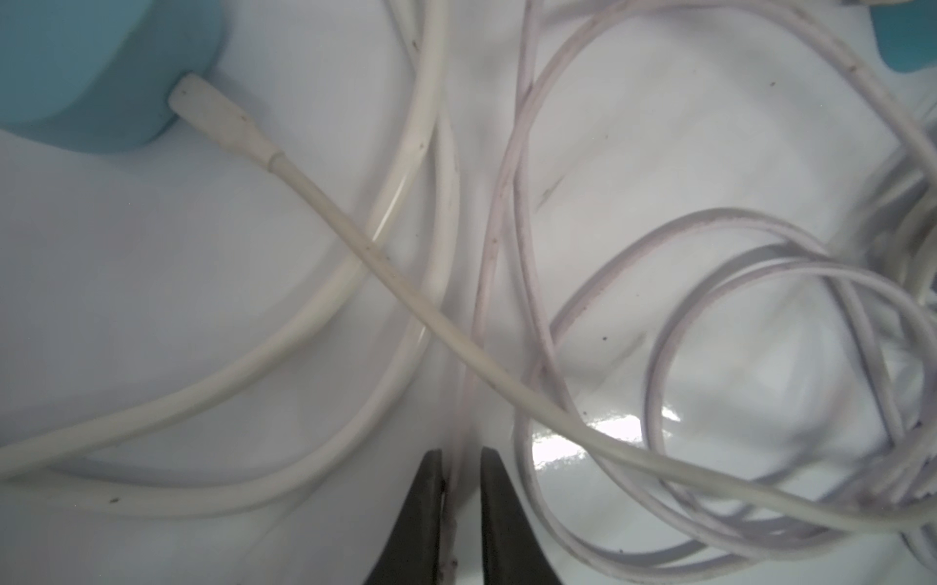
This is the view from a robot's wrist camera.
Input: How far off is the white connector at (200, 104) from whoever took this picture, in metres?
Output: It's about 0.086 m away.
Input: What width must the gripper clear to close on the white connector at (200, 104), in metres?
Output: Just about 0.011 m.
